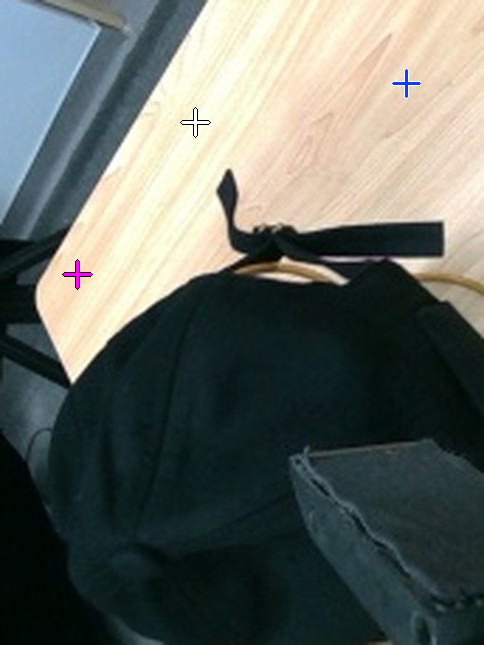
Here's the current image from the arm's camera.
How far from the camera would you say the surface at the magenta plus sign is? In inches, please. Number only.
27

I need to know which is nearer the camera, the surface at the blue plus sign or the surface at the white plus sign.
surface at the blue plus sign

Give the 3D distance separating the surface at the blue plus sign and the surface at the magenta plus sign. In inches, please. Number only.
17

